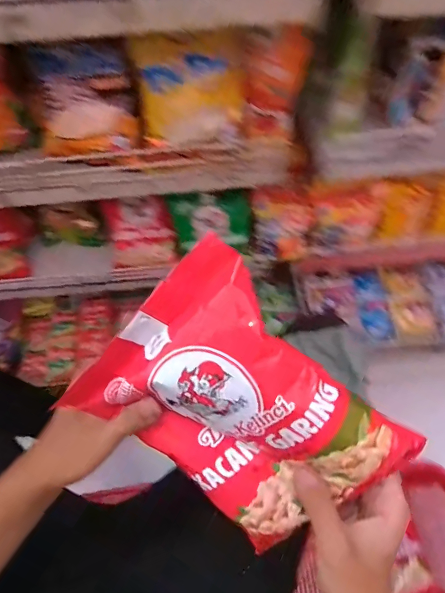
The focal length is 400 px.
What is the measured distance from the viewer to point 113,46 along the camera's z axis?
37.4 centimetres

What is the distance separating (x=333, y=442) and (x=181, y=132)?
349mm

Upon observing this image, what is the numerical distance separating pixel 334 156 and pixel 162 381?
1.296ft

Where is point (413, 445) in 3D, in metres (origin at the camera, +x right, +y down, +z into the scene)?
(0.132, 0.103, 0.275)

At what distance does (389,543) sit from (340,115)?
445 mm

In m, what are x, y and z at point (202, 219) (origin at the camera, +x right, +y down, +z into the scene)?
(-0.031, -0.118, 0.611)

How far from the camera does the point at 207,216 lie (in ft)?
2.002

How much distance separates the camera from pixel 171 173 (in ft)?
1.609

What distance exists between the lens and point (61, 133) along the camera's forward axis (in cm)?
45.2

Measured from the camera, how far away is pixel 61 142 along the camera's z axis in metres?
0.455

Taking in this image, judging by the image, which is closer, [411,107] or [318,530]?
[318,530]

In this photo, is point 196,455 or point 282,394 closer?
point 282,394

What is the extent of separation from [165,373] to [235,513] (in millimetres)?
123

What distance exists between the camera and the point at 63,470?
28.9cm

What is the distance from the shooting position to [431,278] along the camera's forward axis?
3.061 ft

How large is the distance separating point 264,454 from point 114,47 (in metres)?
0.382

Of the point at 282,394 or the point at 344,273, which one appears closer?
the point at 282,394

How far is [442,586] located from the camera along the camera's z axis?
2.553 feet

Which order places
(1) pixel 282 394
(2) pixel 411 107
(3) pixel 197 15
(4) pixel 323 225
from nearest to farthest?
(1) pixel 282 394 < (3) pixel 197 15 < (2) pixel 411 107 < (4) pixel 323 225

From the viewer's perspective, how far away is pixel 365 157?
511 mm

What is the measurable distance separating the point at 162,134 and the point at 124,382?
30.2cm

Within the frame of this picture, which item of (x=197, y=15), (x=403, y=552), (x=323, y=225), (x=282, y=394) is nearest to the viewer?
(x=282, y=394)

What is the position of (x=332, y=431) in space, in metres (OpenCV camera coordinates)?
(0.070, 0.086, 0.253)
